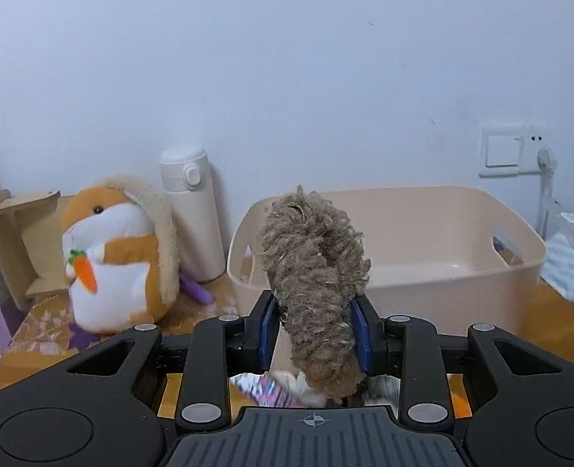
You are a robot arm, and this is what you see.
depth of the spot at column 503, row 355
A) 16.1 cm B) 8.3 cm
B
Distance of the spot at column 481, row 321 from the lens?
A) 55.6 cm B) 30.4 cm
B
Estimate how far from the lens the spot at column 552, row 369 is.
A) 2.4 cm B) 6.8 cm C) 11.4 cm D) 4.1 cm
B
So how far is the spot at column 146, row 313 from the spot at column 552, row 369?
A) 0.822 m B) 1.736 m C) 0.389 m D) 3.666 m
C
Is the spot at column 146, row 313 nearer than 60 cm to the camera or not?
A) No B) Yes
B
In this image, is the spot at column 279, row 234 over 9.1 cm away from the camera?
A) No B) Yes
B
